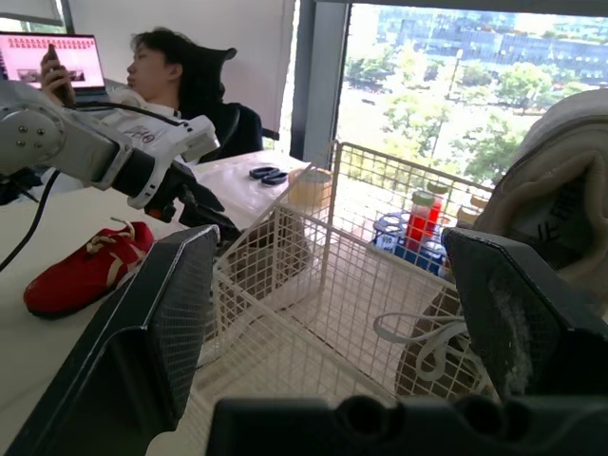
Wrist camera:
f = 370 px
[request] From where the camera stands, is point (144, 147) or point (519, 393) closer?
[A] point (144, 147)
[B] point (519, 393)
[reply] [B]
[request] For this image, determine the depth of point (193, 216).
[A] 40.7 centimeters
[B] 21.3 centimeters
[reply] [A]
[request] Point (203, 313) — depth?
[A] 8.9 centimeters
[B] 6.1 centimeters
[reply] [A]
